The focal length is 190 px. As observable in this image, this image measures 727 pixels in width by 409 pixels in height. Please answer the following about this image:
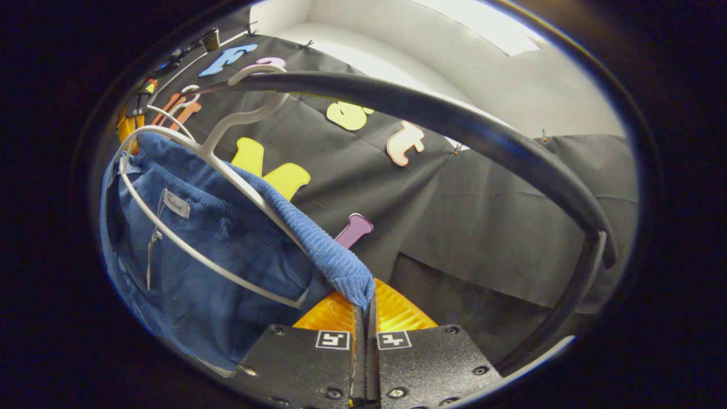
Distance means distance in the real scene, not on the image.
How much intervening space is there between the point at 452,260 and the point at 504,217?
0.262 m

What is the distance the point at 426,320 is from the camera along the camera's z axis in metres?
0.072

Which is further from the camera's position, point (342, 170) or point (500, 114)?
point (500, 114)

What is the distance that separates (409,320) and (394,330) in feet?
0.039

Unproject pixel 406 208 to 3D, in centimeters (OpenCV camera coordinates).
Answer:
(21.3, 2.2, 88.3)

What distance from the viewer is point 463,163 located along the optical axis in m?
0.858

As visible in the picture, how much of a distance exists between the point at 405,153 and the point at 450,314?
31.86 inches

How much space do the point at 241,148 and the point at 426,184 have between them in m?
0.871

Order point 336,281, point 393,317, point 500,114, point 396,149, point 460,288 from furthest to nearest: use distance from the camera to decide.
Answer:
1. point 500,114
2. point 396,149
3. point 460,288
4. point 336,281
5. point 393,317

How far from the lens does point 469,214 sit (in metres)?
0.654

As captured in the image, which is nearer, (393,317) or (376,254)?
(393,317)

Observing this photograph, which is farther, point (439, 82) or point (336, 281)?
point (439, 82)

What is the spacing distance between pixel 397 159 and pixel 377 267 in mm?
588

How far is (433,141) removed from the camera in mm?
925

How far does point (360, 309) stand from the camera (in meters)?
0.088

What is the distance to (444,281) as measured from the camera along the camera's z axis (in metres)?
0.570

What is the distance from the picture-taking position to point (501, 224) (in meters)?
0.503

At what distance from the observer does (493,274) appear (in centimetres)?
42.6

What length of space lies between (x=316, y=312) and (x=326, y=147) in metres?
0.716

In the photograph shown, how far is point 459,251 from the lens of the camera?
0.594 m

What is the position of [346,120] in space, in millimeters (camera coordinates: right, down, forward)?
(-72, -417, 725)

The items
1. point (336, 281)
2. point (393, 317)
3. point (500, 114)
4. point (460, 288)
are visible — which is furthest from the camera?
point (500, 114)

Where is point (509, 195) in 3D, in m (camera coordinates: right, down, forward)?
(0.550, -0.043, 0.533)
